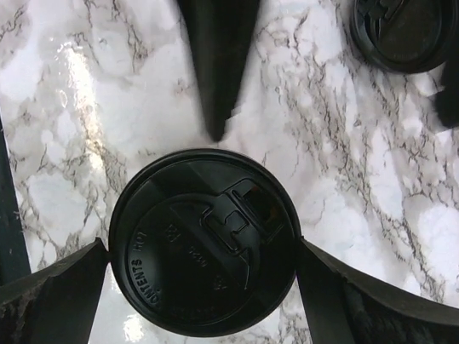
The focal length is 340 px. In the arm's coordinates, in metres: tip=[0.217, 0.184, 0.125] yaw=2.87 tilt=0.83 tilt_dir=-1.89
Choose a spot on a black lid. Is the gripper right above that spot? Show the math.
Black lid: at (205, 232)
Where the gripper would land: (199, 250)
Gap right in the image ≈ 0.003 m
Gap up in the image ≈ 0.009 m
Image right, in the arm's axes = (cos(yaw), sin(yaw)) = (cos(2.87), sin(2.87)) = (-0.963, 0.268)
Image up, in the arm's axes = (-sin(yaw), cos(yaw)) = (-0.268, -0.963)
Move = gap right × image right + gap up × image up = 0.003 × (-0.963, 0.268) + 0.009 × (-0.268, -0.963) = (-0.005, -0.008) m
Goal = tip + move = (0.217, 0.184) + (-0.005, -0.008) = (0.212, 0.176) m
Distance to move = √((-0.005)² + (-0.008)²) = 0.009 m
Lined up (within 0.02 m)? 0.009 < 0.02, so yes
